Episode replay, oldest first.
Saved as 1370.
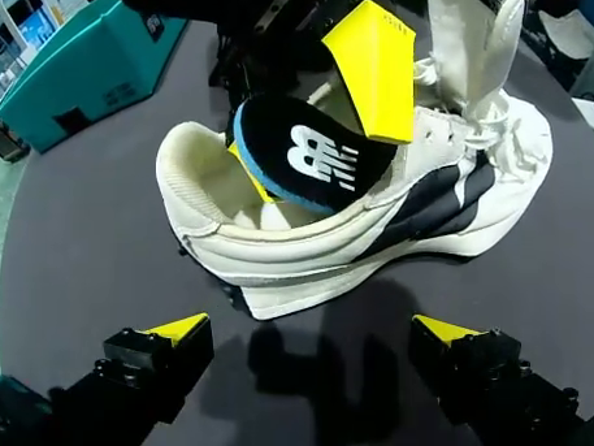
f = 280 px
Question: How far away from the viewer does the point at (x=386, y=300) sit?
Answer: Its depth is about 177mm.

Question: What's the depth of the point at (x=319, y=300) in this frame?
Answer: The point at (x=319, y=300) sits about 176mm away.

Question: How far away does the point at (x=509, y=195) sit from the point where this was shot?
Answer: 153mm.

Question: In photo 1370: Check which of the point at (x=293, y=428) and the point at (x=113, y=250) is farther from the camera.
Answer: The point at (x=113, y=250) is the farther one.

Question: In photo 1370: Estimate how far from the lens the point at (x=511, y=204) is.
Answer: I'd say 153mm.

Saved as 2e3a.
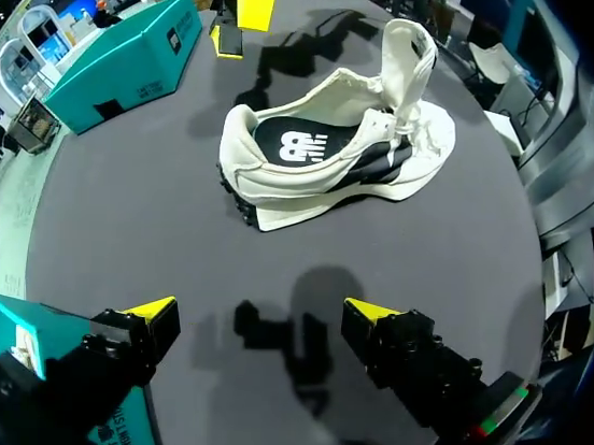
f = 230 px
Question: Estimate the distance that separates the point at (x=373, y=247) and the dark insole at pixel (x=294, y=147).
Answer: My estimate is 129mm.

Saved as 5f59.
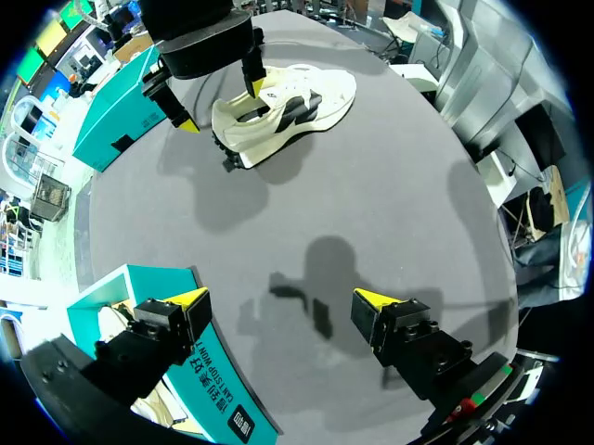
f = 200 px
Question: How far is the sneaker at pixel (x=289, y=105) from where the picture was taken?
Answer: The depth is 254mm.

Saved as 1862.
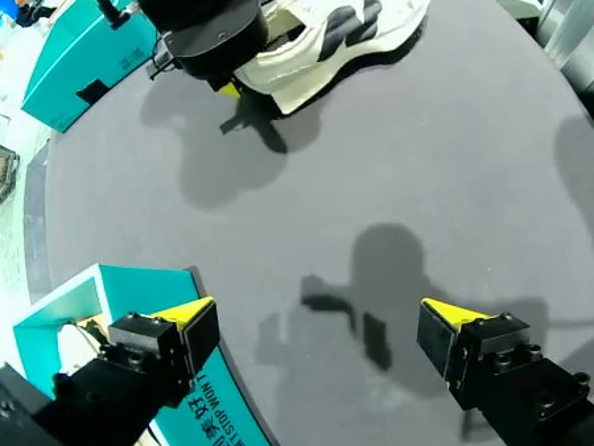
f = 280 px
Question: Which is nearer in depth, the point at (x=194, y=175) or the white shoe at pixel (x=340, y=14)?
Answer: It's the white shoe at pixel (x=340, y=14).

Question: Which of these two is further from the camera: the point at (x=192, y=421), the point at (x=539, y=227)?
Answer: The point at (x=539, y=227), by depth.

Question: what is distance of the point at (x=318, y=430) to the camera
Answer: Around 255mm.

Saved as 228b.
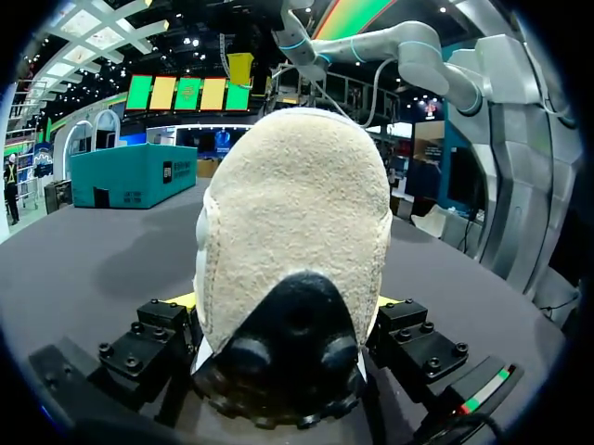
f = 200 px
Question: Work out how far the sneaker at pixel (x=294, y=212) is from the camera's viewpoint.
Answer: Estimated at 57mm.

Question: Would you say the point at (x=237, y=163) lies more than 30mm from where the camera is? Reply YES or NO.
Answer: YES

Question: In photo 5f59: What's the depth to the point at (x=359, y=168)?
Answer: Its depth is about 304mm.

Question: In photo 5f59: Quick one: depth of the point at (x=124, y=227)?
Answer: It's about 326mm away.

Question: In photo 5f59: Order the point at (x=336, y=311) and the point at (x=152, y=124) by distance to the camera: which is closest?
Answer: the point at (x=336, y=311)

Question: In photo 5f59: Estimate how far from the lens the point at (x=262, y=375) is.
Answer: Close to 242mm.

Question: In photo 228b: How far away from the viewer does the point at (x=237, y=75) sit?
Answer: The point at (x=237, y=75) sits about 165mm away.

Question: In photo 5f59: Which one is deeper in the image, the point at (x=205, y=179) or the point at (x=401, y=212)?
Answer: The point at (x=205, y=179) is more distant.

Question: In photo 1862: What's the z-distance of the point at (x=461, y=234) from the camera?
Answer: I'd estimate 257mm.

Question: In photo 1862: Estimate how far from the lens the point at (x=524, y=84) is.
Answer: Somewhere near 257mm.

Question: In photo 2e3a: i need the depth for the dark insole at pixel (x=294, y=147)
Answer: I'd estimate 186mm.

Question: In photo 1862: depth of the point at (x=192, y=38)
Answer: Somewhere near 157mm.

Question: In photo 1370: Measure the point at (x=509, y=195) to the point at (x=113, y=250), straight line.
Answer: Best guess: 345mm.

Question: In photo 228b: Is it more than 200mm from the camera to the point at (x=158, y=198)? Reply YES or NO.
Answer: YES

